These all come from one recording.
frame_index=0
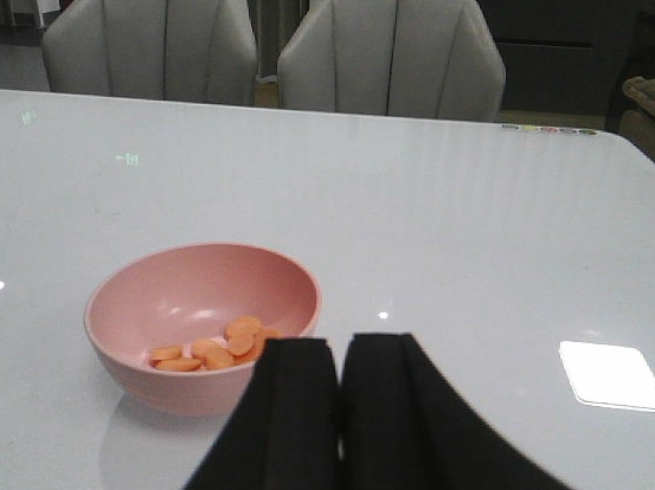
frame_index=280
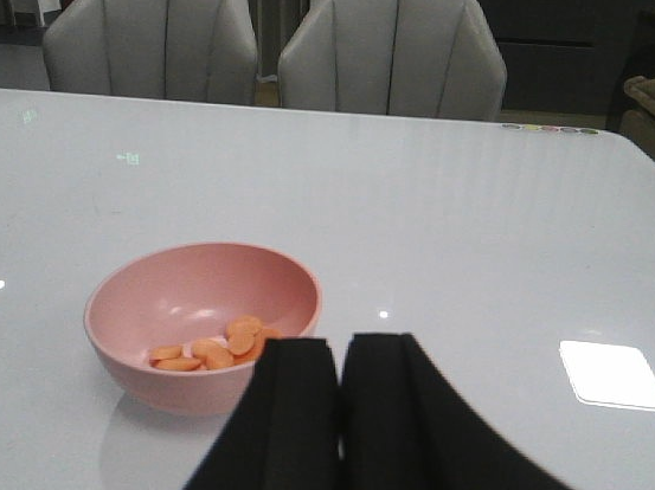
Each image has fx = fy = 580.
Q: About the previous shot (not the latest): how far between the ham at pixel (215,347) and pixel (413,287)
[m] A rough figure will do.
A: 0.18
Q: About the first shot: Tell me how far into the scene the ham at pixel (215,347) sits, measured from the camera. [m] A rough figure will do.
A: 0.38
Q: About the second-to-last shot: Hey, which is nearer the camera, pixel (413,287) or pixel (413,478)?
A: pixel (413,478)
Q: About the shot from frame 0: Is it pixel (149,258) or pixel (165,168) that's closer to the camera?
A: pixel (149,258)
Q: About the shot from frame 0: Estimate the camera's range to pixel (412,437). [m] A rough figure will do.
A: 0.09
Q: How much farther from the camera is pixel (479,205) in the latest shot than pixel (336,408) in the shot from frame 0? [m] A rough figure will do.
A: 0.53
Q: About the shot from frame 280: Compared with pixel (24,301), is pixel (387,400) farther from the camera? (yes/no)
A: no
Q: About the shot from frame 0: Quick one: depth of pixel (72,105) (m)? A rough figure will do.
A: 0.88
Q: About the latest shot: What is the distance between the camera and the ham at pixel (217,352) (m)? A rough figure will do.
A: 0.37
